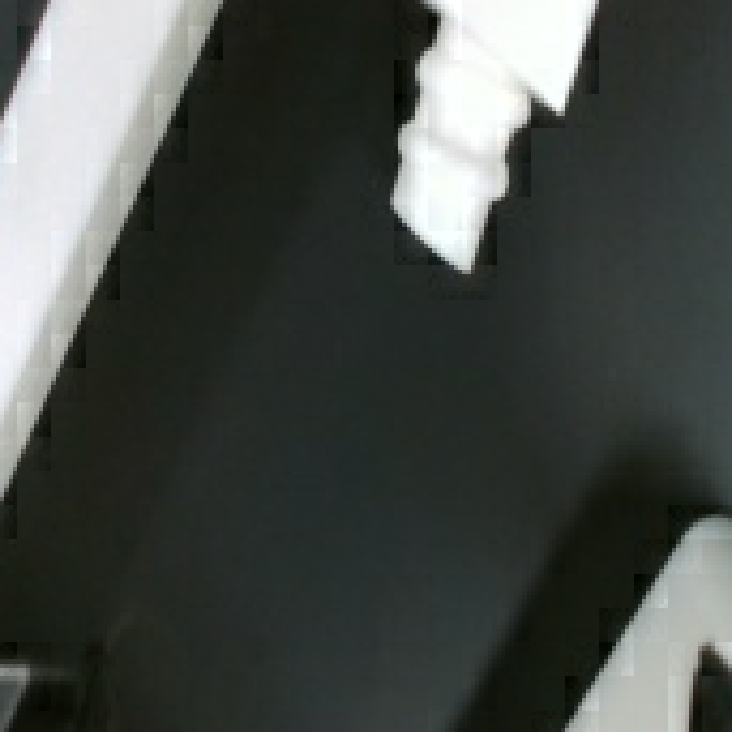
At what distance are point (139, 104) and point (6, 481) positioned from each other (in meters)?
0.078

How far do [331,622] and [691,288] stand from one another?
4.13 inches

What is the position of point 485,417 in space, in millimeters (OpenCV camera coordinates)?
(31, 8, 176)

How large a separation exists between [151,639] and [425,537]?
0.254ft

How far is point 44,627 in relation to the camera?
7.42 inches

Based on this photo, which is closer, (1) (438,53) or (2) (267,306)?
(1) (438,53)

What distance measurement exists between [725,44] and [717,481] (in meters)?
0.062

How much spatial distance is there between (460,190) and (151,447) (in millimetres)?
92

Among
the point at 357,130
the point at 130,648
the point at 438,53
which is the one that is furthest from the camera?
the point at 130,648

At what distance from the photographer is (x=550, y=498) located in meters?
0.178

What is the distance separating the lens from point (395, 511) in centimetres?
18.0

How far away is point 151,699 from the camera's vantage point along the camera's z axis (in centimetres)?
19.1

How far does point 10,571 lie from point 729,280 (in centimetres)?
19.3

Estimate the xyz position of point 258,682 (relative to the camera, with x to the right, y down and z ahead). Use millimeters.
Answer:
(-30, 50, 189)

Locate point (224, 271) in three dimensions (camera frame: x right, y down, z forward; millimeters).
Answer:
(-36, -14, 172)

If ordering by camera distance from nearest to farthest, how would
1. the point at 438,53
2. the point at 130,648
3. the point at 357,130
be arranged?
1. the point at 438,53
2. the point at 357,130
3. the point at 130,648

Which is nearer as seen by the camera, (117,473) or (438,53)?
(438,53)

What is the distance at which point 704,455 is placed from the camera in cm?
17.5

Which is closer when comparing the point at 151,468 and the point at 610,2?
the point at 610,2

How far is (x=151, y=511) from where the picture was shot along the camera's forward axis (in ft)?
0.599

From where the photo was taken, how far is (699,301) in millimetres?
169

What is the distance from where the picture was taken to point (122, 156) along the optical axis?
14.5cm

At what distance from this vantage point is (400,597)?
18.4cm
